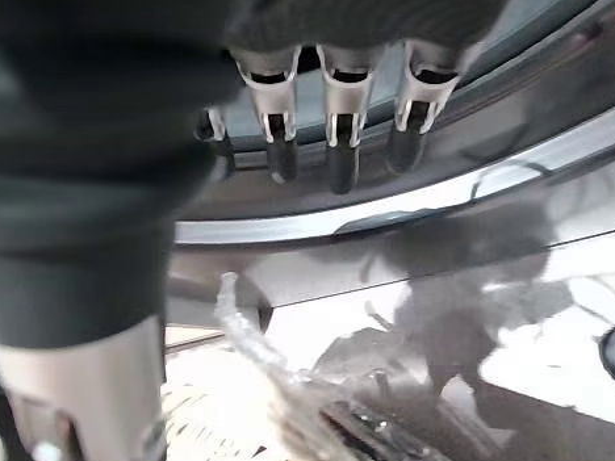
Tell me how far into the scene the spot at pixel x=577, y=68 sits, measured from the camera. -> 22.7cm.
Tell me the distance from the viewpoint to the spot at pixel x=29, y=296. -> 6.2cm.
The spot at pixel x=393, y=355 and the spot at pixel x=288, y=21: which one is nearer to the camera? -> The spot at pixel x=288, y=21.
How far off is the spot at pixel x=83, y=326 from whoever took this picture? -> 6.7cm.
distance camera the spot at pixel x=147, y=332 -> 7.5cm.
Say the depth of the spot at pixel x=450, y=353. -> 53.3cm.
